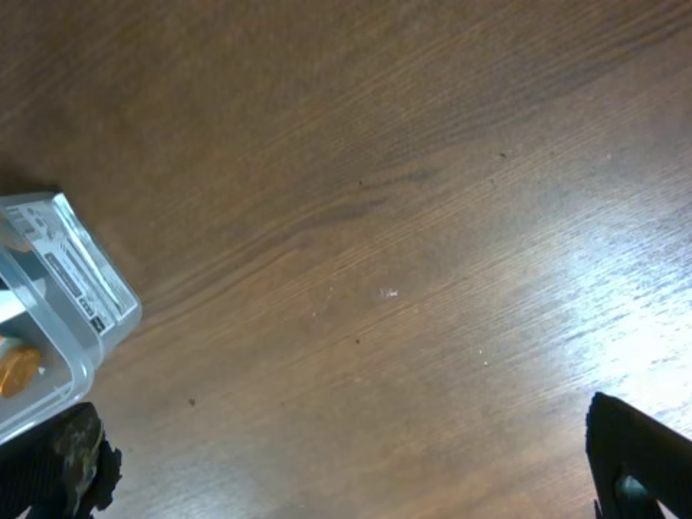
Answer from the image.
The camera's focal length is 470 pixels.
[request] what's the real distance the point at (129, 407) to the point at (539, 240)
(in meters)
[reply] Roughly 0.333 m
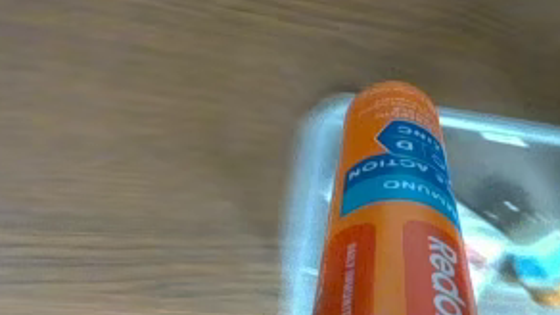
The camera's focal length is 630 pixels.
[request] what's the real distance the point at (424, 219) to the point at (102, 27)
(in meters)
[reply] Roughly 0.302 m
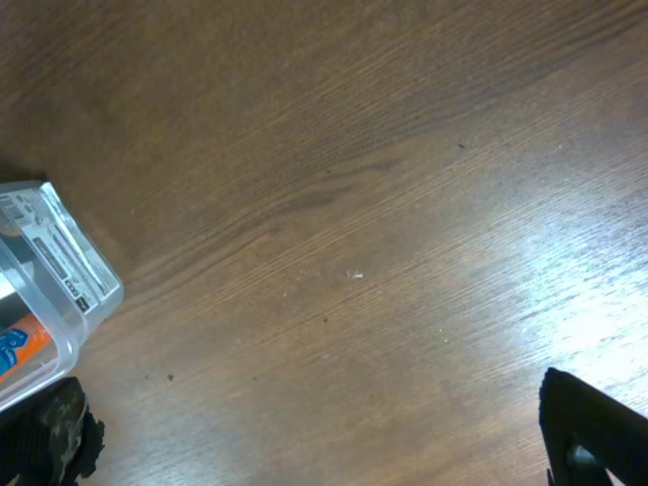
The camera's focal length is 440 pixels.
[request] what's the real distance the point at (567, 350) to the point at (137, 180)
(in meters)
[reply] Roughly 0.350 m
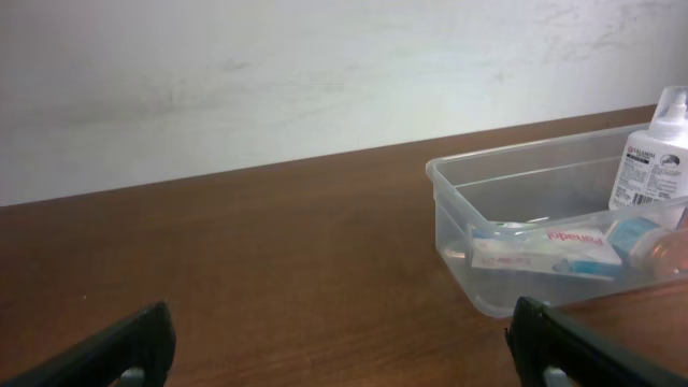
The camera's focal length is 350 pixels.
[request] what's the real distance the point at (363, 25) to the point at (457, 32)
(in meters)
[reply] Roughly 0.160 m
